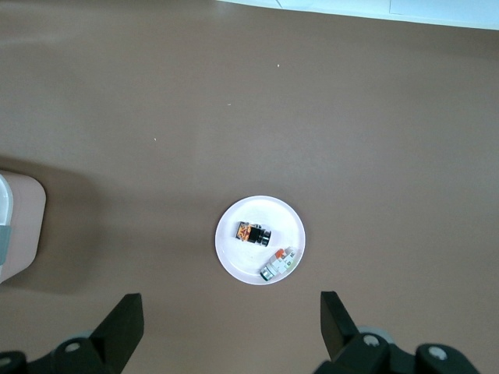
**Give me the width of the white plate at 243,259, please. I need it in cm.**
18.5 centimetres

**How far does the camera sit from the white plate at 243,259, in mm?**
Its depth is about 631 millimetres.

